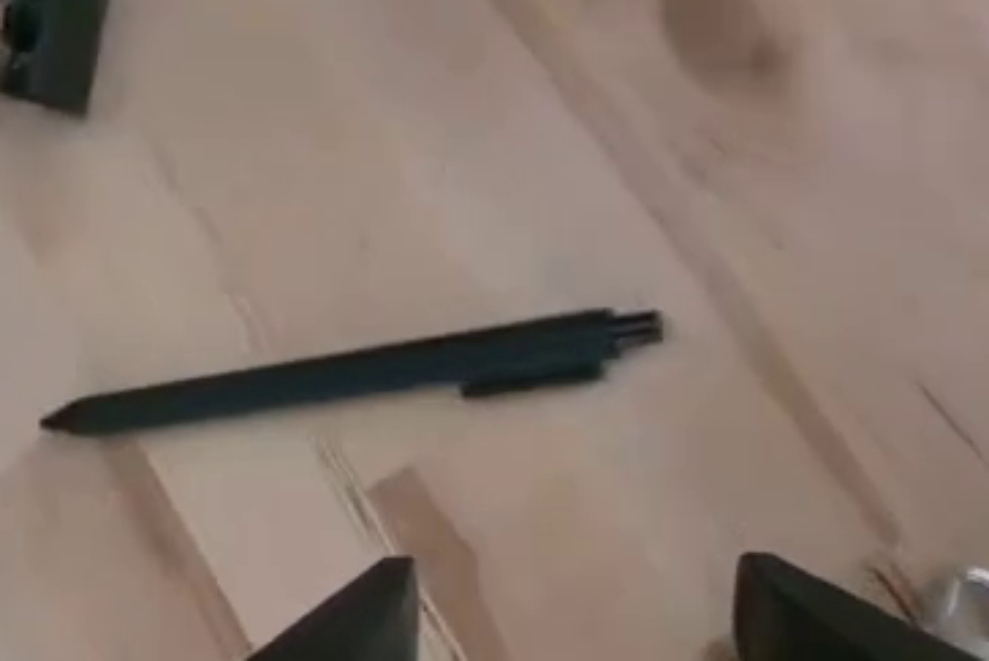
* **the black pen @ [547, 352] along-axis offset from the fingertips:** 7.0 cm
* **distance, fingertips to the binder clip @ [50, 4]:** 17.9 cm
* **sideways alignment to the black pen:** 0.2 cm left
